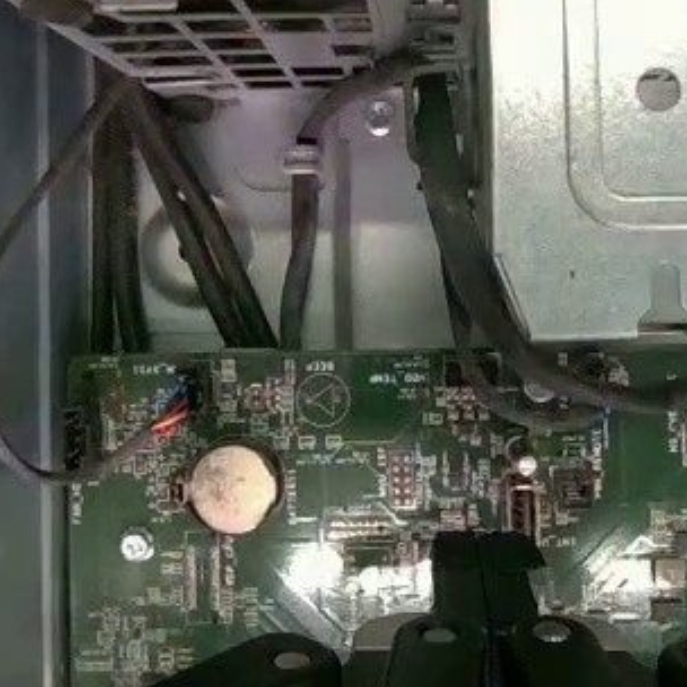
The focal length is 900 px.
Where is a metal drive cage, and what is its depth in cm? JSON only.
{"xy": [654, 82], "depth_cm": 13.0}
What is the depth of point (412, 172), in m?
0.224
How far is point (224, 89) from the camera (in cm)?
21.3
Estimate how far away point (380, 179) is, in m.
0.225
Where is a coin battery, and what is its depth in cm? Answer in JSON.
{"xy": [236, 480], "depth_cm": 20.3}
